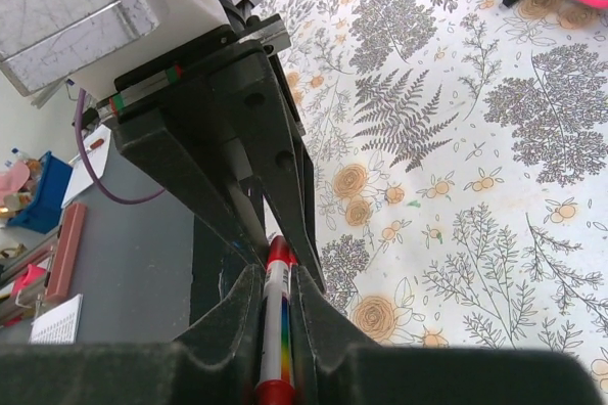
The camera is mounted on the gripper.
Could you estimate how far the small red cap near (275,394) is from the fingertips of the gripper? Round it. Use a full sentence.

Right now, the small red cap near (275,394) is 7 cm from the gripper tips.

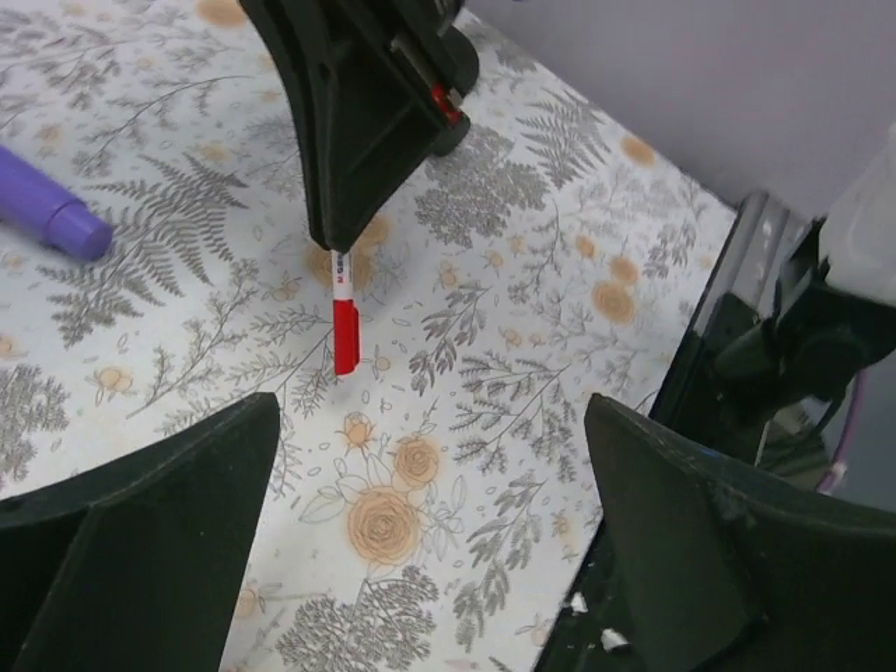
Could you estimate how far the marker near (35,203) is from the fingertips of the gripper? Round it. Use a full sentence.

Right now, the marker near (35,203) is 27 cm from the gripper tips.

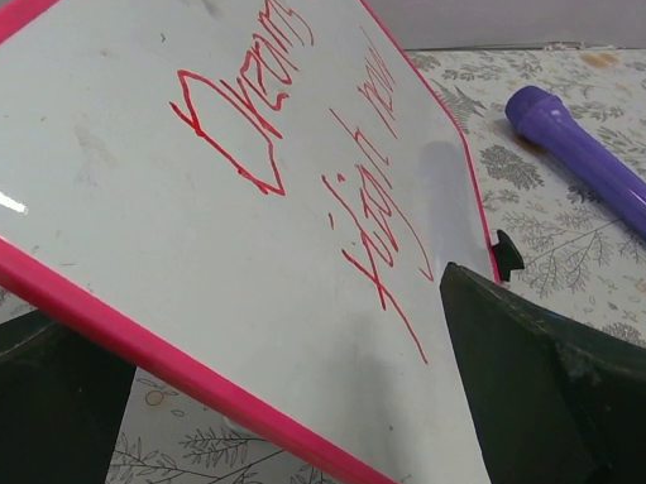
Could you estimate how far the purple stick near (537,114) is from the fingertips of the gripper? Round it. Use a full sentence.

Right now, the purple stick near (537,114) is 40 cm from the gripper tips.

